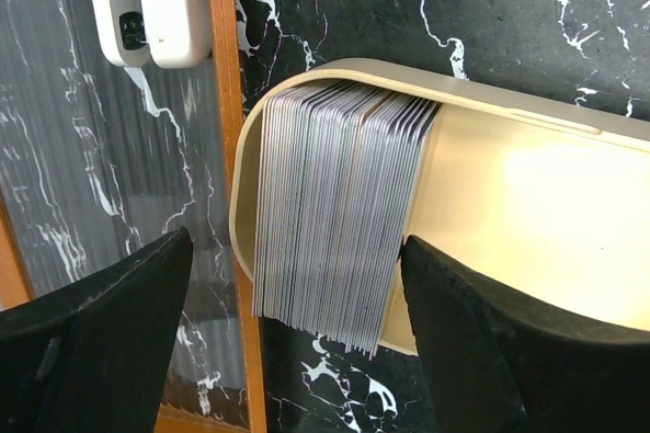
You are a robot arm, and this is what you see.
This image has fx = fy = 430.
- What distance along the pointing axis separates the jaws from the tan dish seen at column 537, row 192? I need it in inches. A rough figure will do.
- ~1 inch
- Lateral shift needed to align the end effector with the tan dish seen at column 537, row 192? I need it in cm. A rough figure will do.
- Right 9 centimetres
